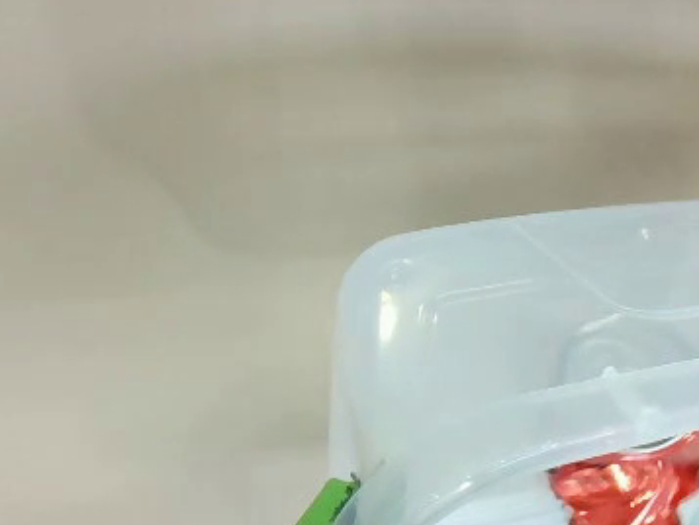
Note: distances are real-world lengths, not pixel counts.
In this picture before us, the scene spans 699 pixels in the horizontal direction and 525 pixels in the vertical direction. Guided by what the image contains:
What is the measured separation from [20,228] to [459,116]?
202 millimetres

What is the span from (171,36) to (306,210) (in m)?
0.10

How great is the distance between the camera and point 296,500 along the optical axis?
0.42m

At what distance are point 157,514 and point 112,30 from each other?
0.28 m

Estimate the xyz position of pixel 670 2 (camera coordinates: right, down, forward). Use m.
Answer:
(0.153, -0.127, 0.302)

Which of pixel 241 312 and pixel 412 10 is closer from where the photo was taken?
pixel 412 10

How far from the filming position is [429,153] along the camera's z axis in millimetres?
319

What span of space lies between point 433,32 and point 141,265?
0.17m

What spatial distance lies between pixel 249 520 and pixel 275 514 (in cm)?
1.7

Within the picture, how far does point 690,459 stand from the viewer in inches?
9.51

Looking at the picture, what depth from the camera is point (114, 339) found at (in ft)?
1.10

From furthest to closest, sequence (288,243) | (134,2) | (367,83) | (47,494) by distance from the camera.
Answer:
(47,494) > (288,243) > (367,83) > (134,2)

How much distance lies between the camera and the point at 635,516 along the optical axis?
0.783ft

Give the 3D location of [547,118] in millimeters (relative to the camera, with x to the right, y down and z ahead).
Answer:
(93, -69, 322)

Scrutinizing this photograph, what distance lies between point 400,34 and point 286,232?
10.3cm

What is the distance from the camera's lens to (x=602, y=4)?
0.30 m

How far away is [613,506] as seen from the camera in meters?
0.24

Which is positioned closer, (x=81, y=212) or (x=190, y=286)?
(x=81, y=212)

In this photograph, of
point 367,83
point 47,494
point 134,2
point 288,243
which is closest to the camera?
point 134,2

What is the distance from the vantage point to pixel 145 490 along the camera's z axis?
390mm

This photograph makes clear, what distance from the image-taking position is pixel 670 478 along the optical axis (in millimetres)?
239

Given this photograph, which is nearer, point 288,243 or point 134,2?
point 134,2

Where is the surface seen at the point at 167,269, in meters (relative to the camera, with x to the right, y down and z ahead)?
(-0.084, 0.002, 0.321)
